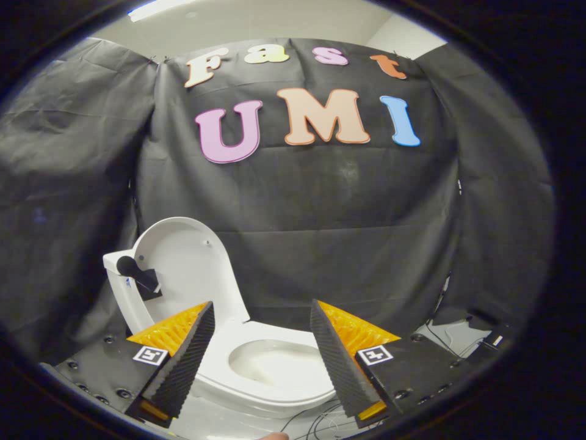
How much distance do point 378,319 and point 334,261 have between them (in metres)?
0.381

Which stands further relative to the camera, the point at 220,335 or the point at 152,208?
the point at 152,208

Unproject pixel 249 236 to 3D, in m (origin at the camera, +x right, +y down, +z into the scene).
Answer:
(-0.161, 0.069, 0.735)

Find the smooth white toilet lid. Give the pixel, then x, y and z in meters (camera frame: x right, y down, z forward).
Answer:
[187,263], at (-0.274, 0.129, 0.462)

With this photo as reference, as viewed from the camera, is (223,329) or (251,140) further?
(251,140)

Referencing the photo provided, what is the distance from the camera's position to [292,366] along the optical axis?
1.371ft

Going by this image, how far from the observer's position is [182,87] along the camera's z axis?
0.678 meters

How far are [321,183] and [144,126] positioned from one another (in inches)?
34.66

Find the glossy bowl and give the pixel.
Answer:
[272, 365]

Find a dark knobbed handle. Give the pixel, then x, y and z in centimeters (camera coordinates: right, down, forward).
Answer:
(137,274), at (-28.8, 11.5, 27.7)

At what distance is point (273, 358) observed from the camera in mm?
442

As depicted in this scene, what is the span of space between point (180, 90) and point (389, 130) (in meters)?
0.999

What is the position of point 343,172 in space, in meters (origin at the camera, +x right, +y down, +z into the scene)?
(0.193, -0.204, 0.711)

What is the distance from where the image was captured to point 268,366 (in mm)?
427

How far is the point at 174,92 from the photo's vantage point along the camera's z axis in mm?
683

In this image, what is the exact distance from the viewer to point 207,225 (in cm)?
73.2

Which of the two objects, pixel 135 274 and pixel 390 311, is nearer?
pixel 135 274

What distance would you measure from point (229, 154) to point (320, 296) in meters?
0.734

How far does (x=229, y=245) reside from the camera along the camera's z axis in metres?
0.734

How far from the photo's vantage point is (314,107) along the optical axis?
65.4cm
